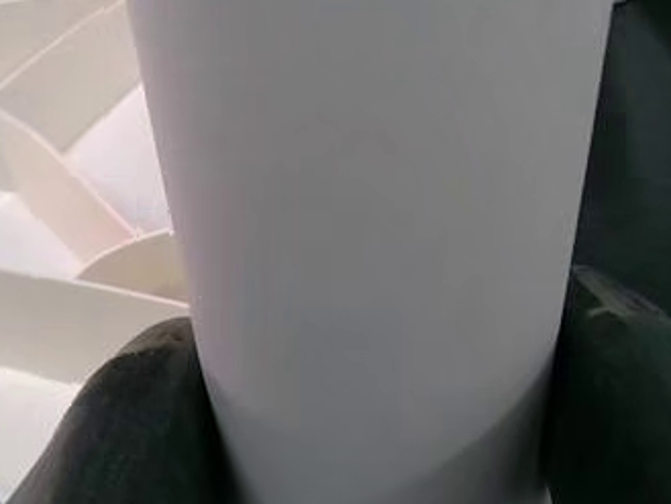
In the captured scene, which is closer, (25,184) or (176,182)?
(176,182)

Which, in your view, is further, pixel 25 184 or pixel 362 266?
pixel 25 184

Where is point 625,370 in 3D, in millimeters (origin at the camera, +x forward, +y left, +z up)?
(69, -24, -10)

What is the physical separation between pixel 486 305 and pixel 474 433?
0.01 meters

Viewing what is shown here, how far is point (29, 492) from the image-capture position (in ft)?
0.20

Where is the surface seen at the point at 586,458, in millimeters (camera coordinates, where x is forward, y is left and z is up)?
(72, -22, -18)

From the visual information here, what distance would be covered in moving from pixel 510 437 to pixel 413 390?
0.044 feet

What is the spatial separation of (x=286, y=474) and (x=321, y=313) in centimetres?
1.8

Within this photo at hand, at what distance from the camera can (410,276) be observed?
0.207ft

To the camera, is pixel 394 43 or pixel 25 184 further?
pixel 25 184

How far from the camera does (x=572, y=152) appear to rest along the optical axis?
0.07 m

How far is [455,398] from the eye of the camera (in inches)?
2.72

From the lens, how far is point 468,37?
58 millimetres

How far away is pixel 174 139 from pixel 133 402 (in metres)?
0.02

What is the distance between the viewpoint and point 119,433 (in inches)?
2.60

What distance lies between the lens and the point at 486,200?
6.2cm

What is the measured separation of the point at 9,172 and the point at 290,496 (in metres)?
0.19

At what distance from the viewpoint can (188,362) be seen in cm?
7.7

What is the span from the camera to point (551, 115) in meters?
0.06

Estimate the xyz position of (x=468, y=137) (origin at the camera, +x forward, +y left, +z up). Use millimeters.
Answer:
(60, -9, 8)
